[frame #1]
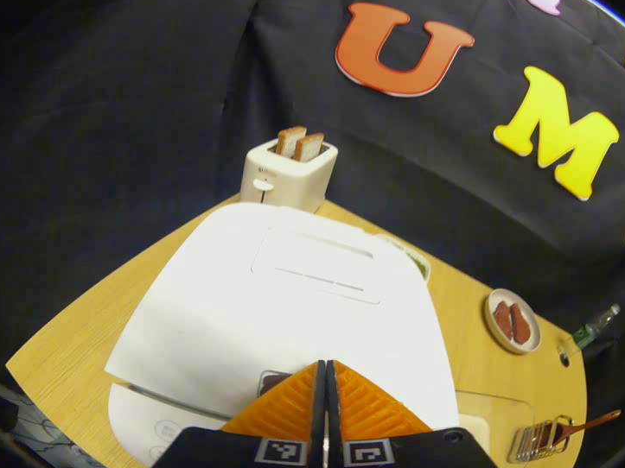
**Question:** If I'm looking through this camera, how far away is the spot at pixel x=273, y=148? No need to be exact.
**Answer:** The depth is 50 cm.

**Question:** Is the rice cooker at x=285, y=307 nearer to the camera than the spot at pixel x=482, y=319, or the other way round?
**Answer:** Should be the rice cooker at x=285, y=307.

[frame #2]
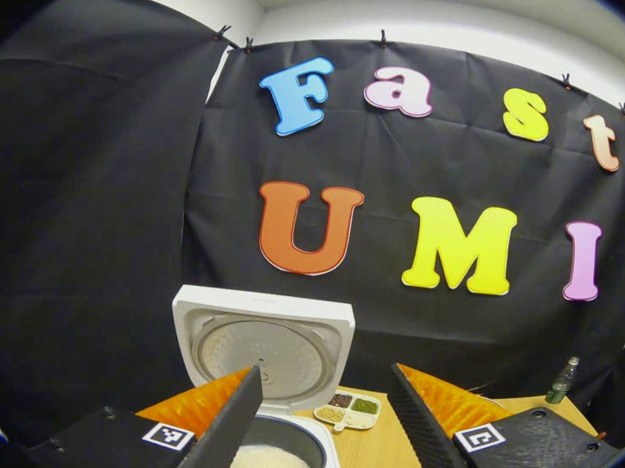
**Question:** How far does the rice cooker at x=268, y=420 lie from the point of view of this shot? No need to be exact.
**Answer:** Roughly 35 cm.

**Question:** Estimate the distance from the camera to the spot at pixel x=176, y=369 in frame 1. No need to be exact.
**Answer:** It's roughly 14 cm from the lens.

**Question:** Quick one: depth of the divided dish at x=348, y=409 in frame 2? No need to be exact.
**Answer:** I'd say 55 cm.

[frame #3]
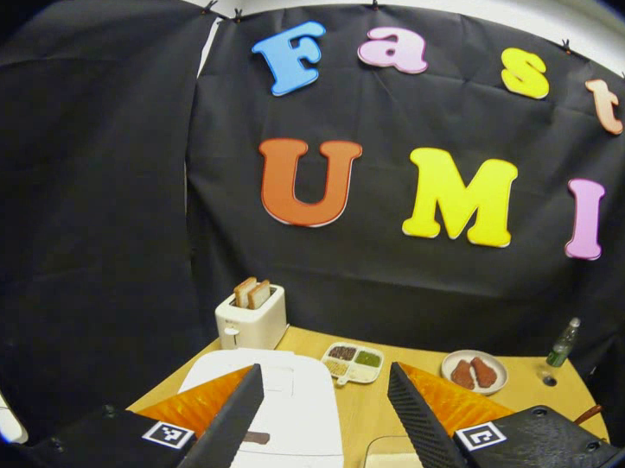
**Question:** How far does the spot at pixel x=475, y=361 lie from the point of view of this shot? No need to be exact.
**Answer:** 58 cm from the camera.

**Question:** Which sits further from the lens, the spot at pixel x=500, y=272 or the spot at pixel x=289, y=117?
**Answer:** That's the spot at pixel x=289, y=117.

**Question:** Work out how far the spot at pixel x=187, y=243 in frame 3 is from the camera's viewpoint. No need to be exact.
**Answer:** Roughly 91 cm.

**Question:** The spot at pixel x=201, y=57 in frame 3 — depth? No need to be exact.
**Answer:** 77 cm.

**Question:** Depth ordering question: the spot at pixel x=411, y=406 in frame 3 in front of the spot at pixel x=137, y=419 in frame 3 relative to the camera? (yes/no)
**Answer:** no

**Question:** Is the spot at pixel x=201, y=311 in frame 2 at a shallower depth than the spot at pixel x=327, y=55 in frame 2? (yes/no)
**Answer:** yes

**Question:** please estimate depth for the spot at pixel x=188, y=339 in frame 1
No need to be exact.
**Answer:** I'd estimate 16 cm.

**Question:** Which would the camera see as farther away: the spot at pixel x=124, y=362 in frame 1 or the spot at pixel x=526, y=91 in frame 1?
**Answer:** The spot at pixel x=526, y=91 in frame 1, it's more distant.

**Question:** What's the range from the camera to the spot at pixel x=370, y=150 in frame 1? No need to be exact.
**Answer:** 66 cm, roughly.

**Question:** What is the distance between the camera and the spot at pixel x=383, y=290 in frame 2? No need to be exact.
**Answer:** Roughly 76 cm from the viewpoint.

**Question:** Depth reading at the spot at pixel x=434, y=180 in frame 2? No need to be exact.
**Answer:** It's roughly 75 cm from the lens.

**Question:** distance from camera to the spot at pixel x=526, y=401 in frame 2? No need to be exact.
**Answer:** Looks like 50 cm.

